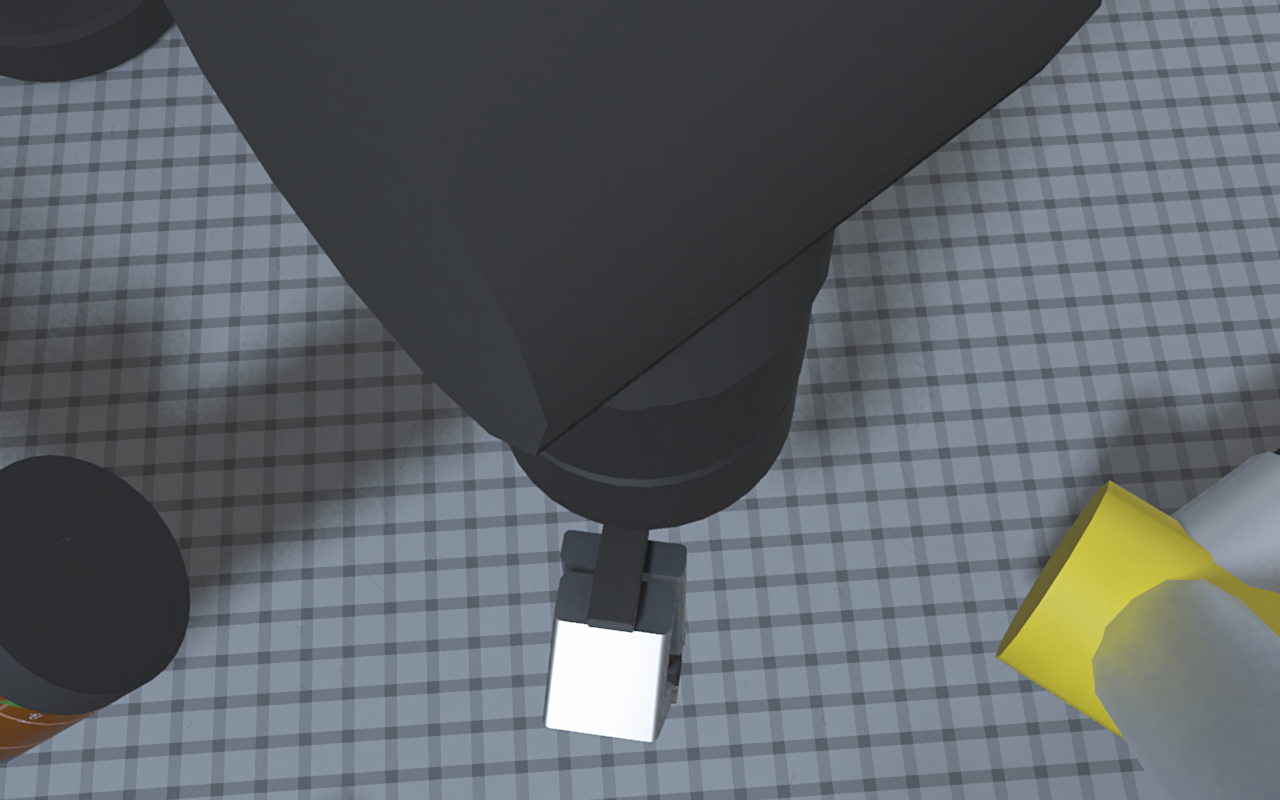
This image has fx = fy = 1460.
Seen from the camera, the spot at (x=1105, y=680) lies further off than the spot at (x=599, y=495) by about 15.2 cm.
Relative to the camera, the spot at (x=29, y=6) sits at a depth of 67.5 cm.
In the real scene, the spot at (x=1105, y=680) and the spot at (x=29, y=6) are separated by 55.0 cm, point to point.
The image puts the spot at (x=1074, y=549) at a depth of 48.2 cm.
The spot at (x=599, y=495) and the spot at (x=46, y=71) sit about 49.4 cm from each other.
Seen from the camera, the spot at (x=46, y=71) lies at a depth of 68.8 cm.
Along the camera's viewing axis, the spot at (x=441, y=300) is 19.6 cm out.
